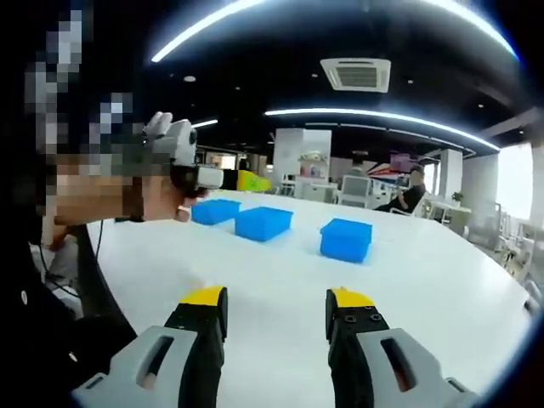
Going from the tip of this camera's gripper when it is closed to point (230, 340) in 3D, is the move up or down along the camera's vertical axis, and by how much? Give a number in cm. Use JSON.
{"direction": "down", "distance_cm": 9.7}

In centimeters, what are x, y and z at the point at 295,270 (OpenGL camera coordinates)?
(3.5, -12.6, -32.6)

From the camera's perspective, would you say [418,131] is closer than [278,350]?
No

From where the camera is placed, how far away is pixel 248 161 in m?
4.59

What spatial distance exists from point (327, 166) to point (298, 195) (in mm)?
1124

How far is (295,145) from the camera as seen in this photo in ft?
14.98

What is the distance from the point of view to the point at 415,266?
0.32 meters

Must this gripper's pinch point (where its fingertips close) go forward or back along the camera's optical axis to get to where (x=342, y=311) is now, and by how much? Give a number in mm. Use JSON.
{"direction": "back", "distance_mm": 52}

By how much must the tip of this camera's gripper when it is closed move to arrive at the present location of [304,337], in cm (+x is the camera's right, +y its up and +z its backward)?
(2.1, -10.1, -3.8)

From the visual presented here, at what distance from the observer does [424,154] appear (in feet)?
12.87

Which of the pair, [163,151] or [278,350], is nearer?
[278,350]

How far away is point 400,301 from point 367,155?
16.548ft

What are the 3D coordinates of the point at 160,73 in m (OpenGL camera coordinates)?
(-2.083, 2.349, -1.996)

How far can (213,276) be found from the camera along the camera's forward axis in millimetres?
279

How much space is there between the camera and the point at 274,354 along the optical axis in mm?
141

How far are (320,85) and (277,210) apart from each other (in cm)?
297.1

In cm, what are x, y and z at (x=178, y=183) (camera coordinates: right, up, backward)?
(-12.5, 2.8, -20.1)

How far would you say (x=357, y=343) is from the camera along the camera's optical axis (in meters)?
0.05

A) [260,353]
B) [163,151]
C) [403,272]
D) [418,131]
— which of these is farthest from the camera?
[418,131]

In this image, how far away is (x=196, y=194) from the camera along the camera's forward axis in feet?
0.80

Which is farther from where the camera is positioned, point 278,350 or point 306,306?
point 306,306

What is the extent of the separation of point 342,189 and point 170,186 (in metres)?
2.72

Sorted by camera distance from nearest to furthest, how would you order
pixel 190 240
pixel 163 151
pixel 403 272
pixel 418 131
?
pixel 163 151 → pixel 403 272 → pixel 190 240 → pixel 418 131

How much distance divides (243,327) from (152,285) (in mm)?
168

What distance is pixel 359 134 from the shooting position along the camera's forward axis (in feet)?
14.44

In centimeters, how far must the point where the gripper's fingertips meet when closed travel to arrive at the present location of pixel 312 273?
21.2

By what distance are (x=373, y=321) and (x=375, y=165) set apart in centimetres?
523.5
